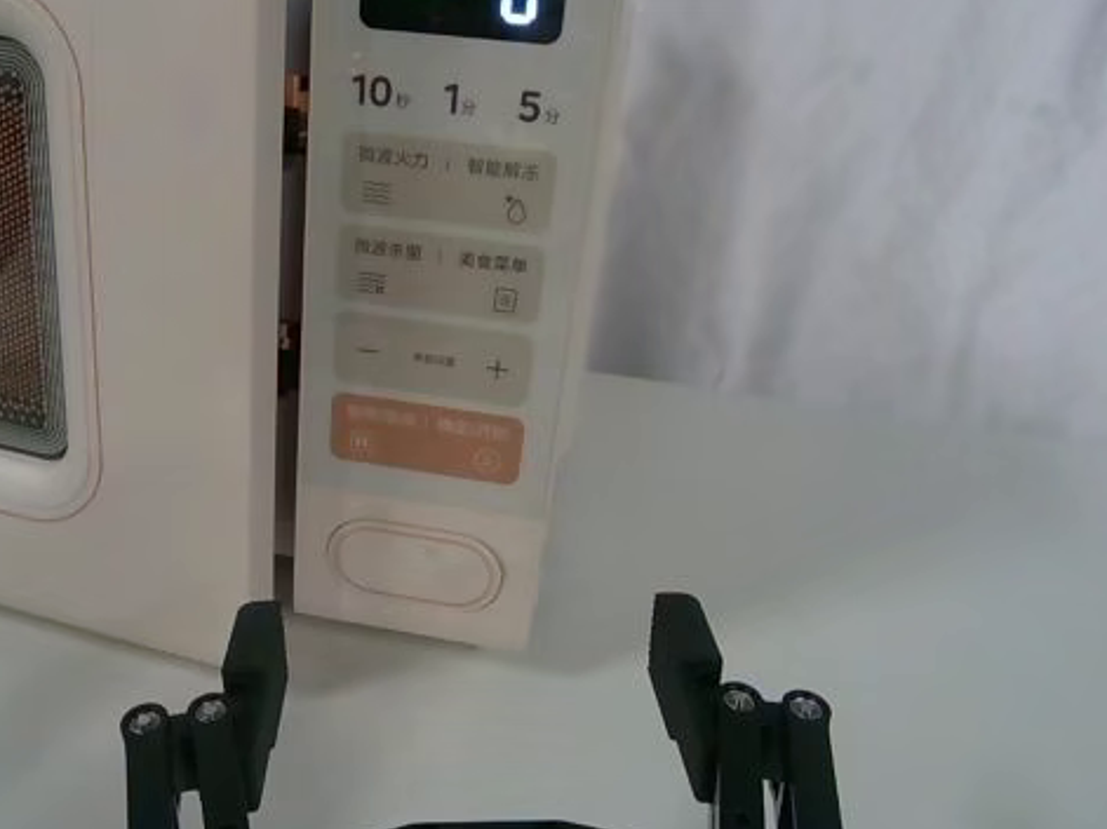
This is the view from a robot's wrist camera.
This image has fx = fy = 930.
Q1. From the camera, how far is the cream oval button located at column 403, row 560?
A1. 29.6 cm

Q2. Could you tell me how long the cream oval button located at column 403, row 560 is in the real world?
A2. 5.7 cm

